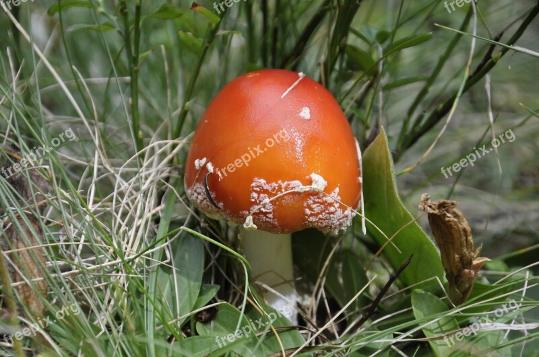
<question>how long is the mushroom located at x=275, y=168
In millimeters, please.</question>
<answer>~94 millimeters</answer>
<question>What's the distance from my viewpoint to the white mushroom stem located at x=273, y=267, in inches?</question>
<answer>~12.3 inches</answer>
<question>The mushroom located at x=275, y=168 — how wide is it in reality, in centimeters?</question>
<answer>~6.4 centimeters</answer>
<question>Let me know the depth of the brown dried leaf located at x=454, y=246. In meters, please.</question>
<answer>~0.266 meters</answer>
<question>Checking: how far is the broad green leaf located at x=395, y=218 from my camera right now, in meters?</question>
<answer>~0.287 meters</answer>
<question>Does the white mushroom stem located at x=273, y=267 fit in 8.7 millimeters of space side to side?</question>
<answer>no</answer>
